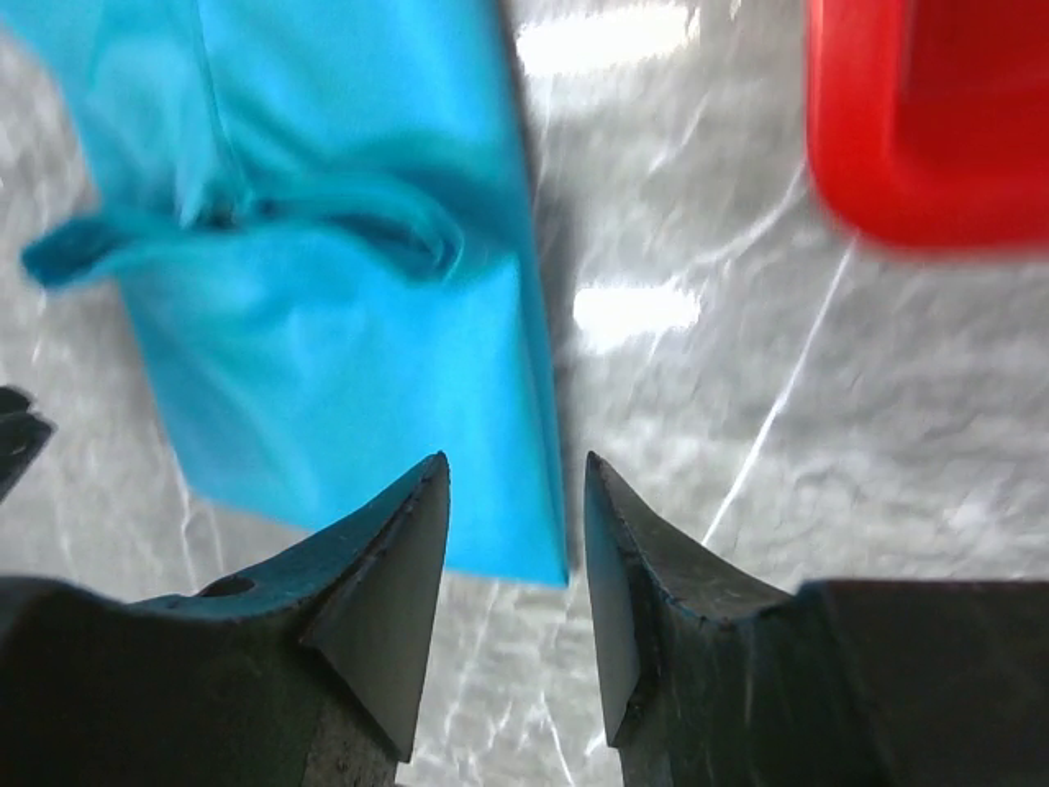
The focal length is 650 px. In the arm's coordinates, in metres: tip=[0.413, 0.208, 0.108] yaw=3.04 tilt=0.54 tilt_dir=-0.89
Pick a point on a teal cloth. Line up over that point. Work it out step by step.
Teal cloth: pixel (312, 225)
Going straight down, the gripper lands at: (629, 324)
Gap right in the picture: about -0.099 m
Gap up in the picture: about 0.035 m
Picture right, in the arm's axes = (cos(yaw), sin(yaw)) = (cos(3.04), sin(3.04)) = (-0.995, 0.101)
Picture up, in the arm's axes = (-sin(yaw), cos(yaw)) = (-0.101, -0.995)
Move = gap right * picture right + gap up * picture up = -0.099 * (-0.995, 0.101) + 0.035 * (-0.101, -0.995) = (0.095, -0.045) m
Goal = tip + move = (0.413, 0.208) + (0.095, -0.045) = (0.508, 0.163) m
Length of the move = sqrt(0.095^2 + (-0.045)^2) = 0.105 m
Lined up before the move (within 0.02 m)? 0.105 >= 0.02, so no
